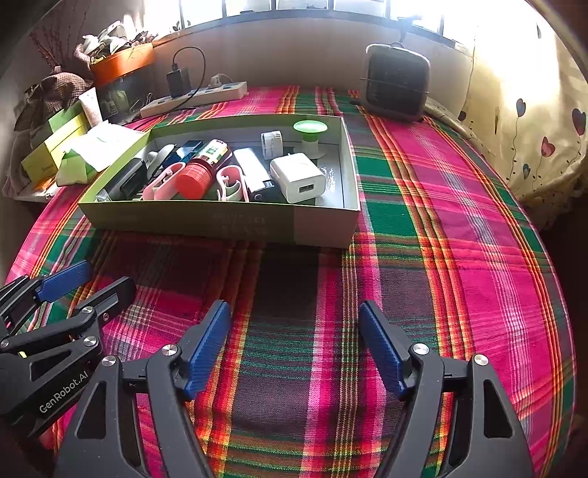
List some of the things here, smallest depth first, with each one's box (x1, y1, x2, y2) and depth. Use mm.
1. green cardboard box: [79, 115, 360, 249], 131 mm
2. red-capped bottle: [176, 139, 232, 200], 160 mm
3. white rectangular device: [270, 153, 326, 204], 160 mm
4. pink plastic clip: [142, 163, 186, 200], 169 mm
5. pink plastic clip: [216, 165, 249, 202], 178 mm
6. green suction cup: [293, 120, 328, 160], 194 mm
7. black speaker: [361, 43, 430, 121], 270 mm
8. black power adapter: [166, 63, 191, 98], 351 mm
9. white power strip: [140, 82, 248, 118], 370 mm

